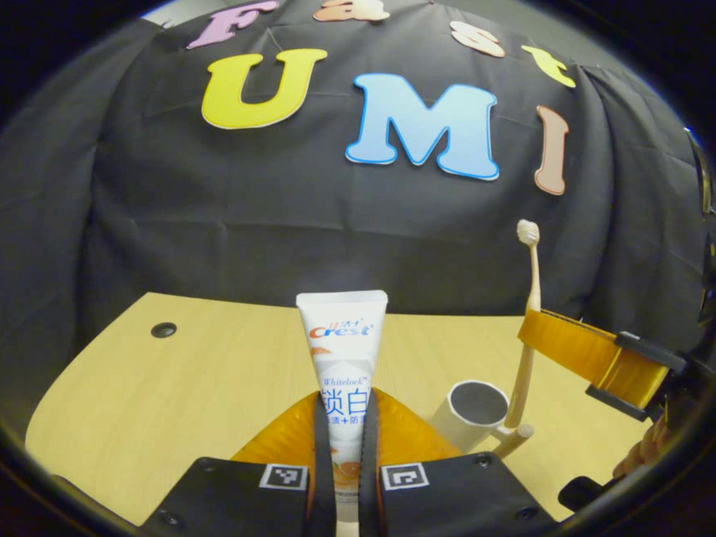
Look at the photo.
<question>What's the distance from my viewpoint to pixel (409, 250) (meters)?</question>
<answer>0.723 m</answer>
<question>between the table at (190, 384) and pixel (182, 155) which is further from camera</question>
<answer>Pixel (182, 155)</answer>
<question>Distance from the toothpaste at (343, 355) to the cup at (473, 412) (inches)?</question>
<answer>11.7 in</answer>
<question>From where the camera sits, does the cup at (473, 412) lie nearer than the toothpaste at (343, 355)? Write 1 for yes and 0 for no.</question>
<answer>0</answer>
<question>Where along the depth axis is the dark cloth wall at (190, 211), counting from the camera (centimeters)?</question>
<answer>63.3 cm</answer>
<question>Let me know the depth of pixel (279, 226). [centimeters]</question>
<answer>68.2 cm</answer>
